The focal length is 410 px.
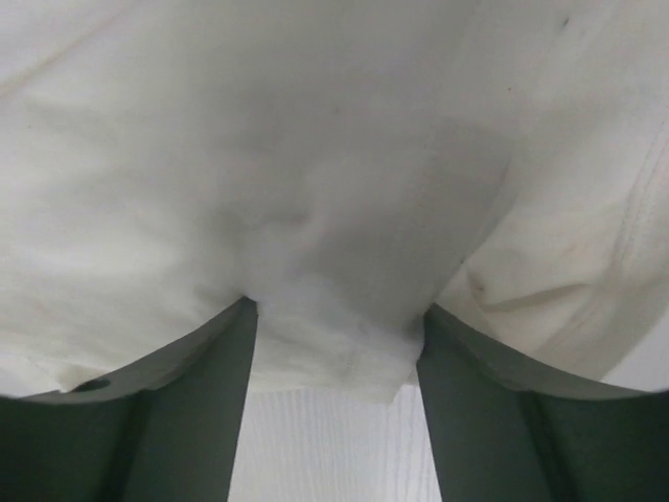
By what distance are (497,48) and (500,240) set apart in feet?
0.19

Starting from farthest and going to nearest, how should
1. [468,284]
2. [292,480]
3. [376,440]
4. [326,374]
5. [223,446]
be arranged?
[292,480]
[376,440]
[326,374]
[468,284]
[223,446]

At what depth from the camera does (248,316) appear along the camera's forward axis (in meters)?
0.13

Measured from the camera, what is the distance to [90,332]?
0.528 ft

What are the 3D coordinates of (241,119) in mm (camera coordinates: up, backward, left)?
(39, -115, 26)

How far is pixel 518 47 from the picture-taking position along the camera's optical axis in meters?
0.11

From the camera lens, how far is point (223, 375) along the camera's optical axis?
103 mm

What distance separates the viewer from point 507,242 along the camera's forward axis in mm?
133

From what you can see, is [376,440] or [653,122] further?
[376,440]

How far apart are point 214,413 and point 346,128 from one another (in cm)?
8.2

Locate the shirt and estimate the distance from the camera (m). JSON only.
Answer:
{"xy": [335, 345], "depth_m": 0.147}

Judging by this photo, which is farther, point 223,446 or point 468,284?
point 468,284

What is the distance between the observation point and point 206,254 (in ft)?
0.45

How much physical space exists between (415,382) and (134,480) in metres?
0.11

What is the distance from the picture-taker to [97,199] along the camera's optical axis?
13.6 cm

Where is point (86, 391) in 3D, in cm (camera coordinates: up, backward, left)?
(-2.3, -6.9, 4.2)

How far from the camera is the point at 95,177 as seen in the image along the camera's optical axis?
0.13m

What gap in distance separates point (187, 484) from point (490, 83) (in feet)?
0.40
